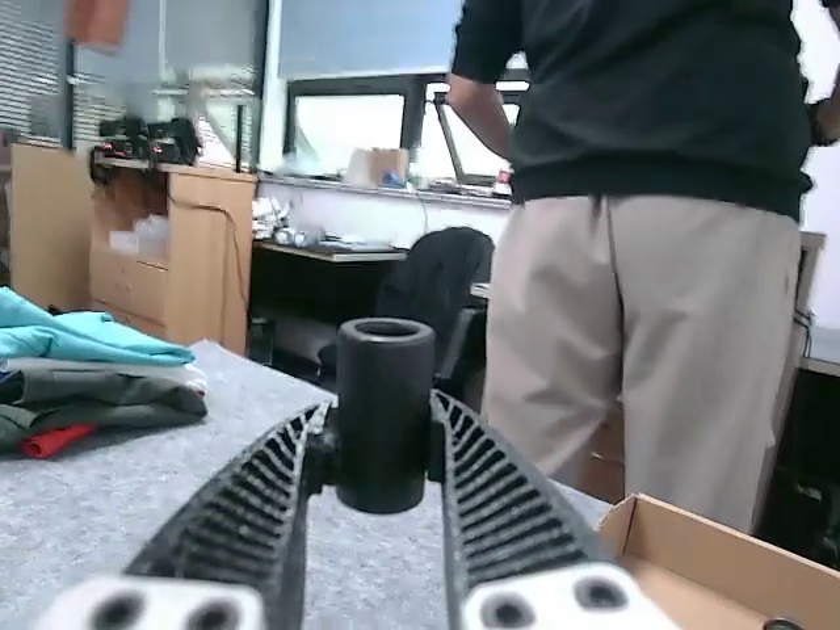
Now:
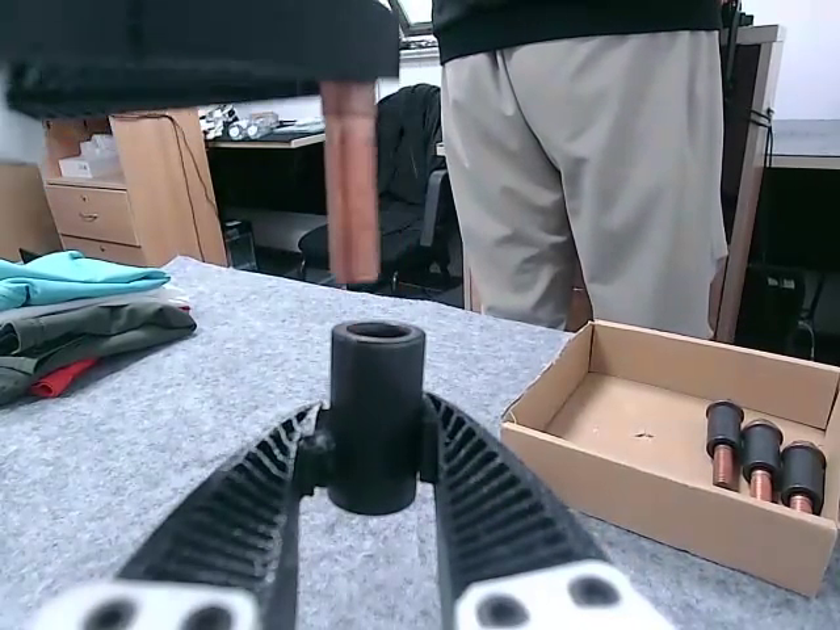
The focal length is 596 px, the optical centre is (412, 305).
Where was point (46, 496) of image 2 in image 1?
[1, 569]
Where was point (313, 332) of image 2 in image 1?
hidden
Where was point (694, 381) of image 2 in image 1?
[744, 586]
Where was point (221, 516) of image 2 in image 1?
on the gripper
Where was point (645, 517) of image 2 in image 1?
out of view
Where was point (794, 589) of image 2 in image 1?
out of view
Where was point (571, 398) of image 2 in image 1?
hidden
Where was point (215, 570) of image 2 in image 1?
on the gripper
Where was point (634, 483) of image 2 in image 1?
out of view
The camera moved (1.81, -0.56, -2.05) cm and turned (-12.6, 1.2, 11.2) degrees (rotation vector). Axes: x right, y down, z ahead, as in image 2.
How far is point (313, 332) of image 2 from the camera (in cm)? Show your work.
In image 1: hidden, so can't triangulate
Depth ~ 48.1 cm
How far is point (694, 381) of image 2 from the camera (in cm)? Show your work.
In image 1: (744, 586)
Lens distortion: small
Corrected for the turn = (744, 586) rotated by (12.6, -1.2, -11.2) degrees = (740, 376)
Parallax in x = 740 - 694 = 46 px
Pixels from centre = 740 - 412 = 328 px
Depth = (focal length * move right - pixels from centre * move ahead) / parallax = (596 * 1.81 - 328 * (-2.05)) / 46 = (1078.76 - (-672.4)) / 46 = 1751.16 / 46 = 38.1 cm
